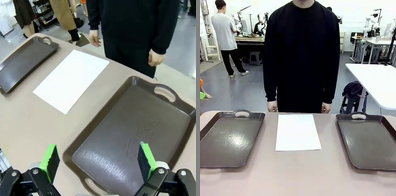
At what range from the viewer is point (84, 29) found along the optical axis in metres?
2.55

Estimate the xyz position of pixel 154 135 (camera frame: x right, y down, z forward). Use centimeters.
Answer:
(17.7, 11.5, 42.5)

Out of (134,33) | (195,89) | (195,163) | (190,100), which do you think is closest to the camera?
(195,163)

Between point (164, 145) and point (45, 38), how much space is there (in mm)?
841

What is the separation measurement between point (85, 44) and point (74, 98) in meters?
1.88

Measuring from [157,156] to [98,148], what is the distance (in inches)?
7.15

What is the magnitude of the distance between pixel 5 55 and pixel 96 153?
3103mm

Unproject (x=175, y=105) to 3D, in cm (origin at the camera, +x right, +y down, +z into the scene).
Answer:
(26.9, 2.6, 46.4)

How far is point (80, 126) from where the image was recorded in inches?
19.23

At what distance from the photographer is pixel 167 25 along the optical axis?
54.0cm

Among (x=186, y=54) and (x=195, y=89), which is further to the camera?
(x=186, y=54)

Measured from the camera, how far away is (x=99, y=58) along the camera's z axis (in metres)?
0.65

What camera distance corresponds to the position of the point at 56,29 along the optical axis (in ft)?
8.74

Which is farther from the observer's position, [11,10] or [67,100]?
[11,10]

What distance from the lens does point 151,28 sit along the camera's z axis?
619 millimetres

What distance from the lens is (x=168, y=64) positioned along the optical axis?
1.77m

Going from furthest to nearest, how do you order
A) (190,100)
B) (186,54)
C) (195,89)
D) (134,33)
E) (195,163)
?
(186,54), (195,89), (134,33), (190,100), (195,163)

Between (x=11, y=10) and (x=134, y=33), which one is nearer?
(x=134, y=33)

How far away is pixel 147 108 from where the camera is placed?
0.48m

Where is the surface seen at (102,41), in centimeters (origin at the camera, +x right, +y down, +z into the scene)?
(7.4, -88.6, 221.4)

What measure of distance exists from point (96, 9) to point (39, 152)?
0.78 meters

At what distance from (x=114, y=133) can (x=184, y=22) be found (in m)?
3.02

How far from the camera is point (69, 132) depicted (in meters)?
0.48
